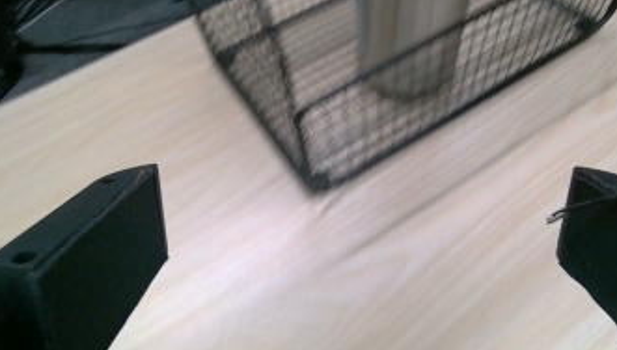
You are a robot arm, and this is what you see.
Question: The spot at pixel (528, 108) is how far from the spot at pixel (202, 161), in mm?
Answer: 279

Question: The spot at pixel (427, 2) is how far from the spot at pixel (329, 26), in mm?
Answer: 170

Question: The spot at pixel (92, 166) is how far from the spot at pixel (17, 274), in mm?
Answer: 342

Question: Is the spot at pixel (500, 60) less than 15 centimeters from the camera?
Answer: No

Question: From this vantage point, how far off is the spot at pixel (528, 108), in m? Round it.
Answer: 0.33

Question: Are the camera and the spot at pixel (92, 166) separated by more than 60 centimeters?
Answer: No

